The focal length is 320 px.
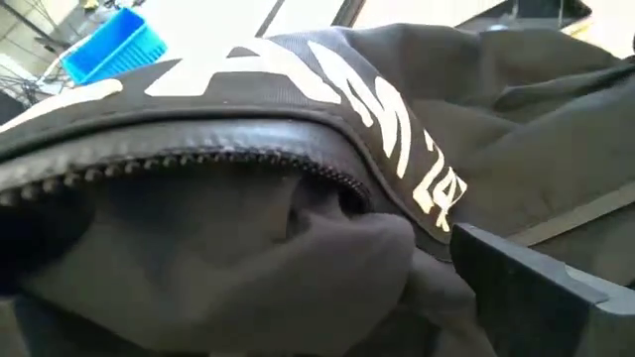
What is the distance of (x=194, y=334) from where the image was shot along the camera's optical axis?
7.0 centimetres

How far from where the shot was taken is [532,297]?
70 millimetres

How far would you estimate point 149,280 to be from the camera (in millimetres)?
65

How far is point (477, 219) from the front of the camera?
0.230 meters

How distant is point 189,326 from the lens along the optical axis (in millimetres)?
67

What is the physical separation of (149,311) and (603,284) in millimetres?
89

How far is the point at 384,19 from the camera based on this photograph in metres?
0.430

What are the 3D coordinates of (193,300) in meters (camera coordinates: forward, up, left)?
(0.068, -0.025, 0.027)

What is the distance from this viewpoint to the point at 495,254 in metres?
0.082

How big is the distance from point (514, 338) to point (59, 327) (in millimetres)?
89

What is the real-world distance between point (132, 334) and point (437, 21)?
1.450 feet

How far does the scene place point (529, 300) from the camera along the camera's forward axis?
7.1 centimetres

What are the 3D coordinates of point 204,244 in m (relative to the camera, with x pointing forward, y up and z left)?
(0.075, -0.015, 0.027)

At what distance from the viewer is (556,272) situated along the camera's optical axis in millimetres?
69

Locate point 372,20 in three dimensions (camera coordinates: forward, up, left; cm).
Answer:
(43.7, 22.1, -7.1)

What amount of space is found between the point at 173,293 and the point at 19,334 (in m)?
0.030
